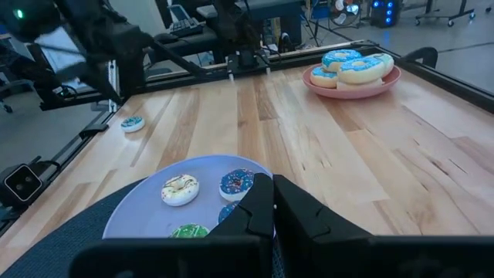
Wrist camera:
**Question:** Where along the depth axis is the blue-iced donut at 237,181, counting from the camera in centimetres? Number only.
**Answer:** 30.6

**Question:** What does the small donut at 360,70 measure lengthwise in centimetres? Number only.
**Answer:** 8.5

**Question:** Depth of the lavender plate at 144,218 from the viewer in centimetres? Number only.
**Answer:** 29.4

